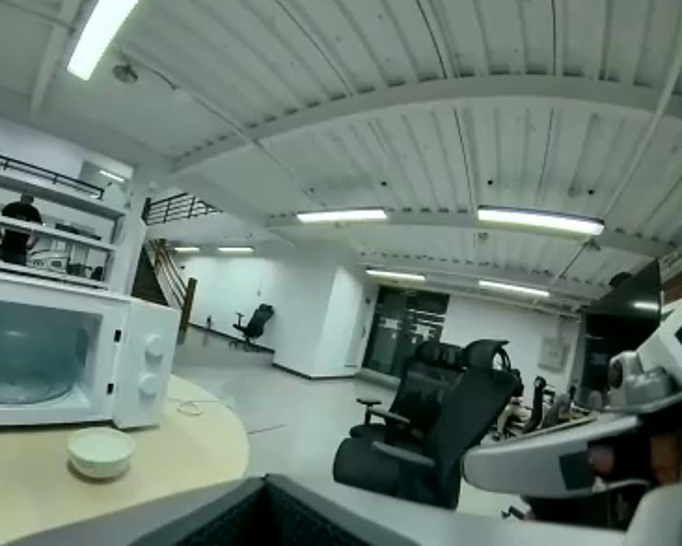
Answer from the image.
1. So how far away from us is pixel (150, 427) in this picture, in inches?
It's 16.7in away.
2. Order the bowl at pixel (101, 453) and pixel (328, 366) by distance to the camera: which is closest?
Should be the bowl at pixel (101, 453).
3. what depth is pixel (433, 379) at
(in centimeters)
Maybe 202.4cm.
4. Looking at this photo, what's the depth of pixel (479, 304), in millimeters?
Roughly 5514mm from the viewpoint.
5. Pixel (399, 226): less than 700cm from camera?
Yes
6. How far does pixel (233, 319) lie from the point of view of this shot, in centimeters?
Around 591.3cm.
